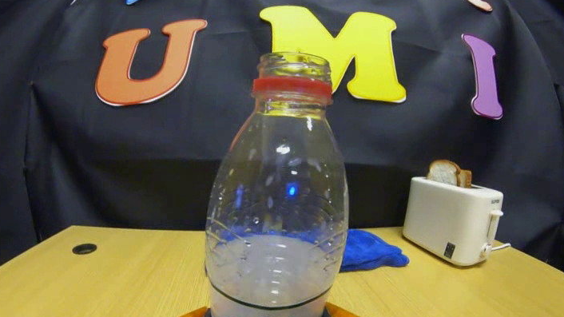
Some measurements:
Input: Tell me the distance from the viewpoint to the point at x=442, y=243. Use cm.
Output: ~36.9 cm
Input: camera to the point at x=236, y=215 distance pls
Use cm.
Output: ~8.6 cm
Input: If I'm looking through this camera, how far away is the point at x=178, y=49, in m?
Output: ~0.506 m
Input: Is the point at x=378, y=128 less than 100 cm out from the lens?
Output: yep
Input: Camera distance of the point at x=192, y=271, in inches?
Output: ~12.6 in
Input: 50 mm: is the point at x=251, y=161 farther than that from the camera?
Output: yep
